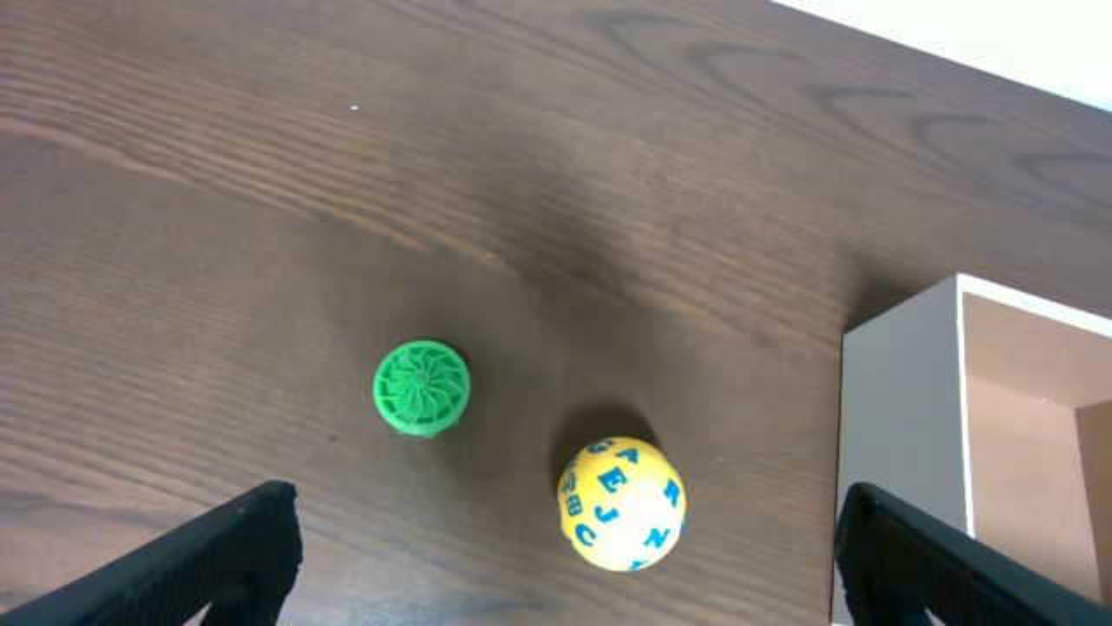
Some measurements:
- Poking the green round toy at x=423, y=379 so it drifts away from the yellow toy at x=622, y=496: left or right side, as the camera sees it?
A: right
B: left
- A: right
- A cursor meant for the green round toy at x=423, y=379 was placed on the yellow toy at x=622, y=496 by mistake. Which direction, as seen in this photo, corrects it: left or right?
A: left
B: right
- A: left
